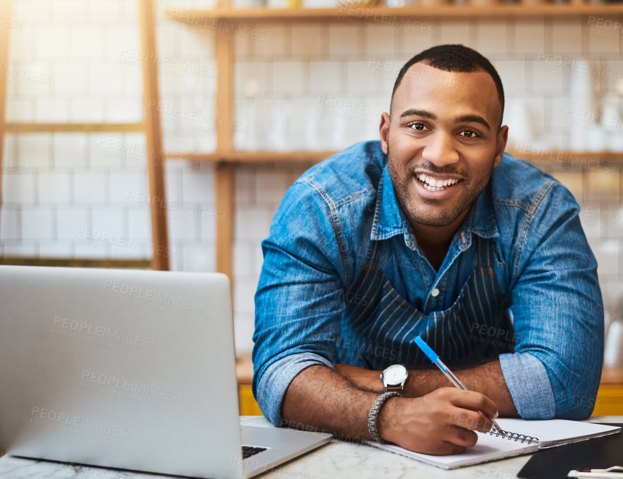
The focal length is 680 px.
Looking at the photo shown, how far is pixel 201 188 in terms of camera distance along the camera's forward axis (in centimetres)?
314

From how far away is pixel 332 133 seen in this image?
9.53 feet

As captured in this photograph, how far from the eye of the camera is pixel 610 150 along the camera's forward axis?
2776 mm

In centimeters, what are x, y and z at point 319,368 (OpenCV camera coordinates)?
(1, 23, 124)

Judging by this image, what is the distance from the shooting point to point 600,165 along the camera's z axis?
3021 millimetres

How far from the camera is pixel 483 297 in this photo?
156cm

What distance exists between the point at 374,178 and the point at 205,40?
5.70 feet

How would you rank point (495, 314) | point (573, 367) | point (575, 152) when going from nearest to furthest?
point (573, 367), point (495, 314), point (575, 152)

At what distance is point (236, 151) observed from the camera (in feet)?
9.55

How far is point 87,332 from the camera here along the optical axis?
90 centimetres

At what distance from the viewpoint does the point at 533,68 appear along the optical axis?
2.99 m

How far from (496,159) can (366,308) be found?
0.46 m

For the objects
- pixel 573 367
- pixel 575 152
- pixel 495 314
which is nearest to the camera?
pixel 573 367

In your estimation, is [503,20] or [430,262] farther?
[503,20]

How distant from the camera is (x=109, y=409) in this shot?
0.92 metres

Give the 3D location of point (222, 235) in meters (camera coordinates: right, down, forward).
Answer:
(-0.40, -0.02, 3.09)

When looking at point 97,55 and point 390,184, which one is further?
point 97,55

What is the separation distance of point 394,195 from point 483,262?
254 millimetres

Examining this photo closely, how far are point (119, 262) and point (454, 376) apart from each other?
87.6 inches

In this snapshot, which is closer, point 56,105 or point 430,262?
point 430,262

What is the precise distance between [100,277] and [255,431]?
43 centimetres

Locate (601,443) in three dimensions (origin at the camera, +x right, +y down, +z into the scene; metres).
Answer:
(0.44, 0.31, 1.04)

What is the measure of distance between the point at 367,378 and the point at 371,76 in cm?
198
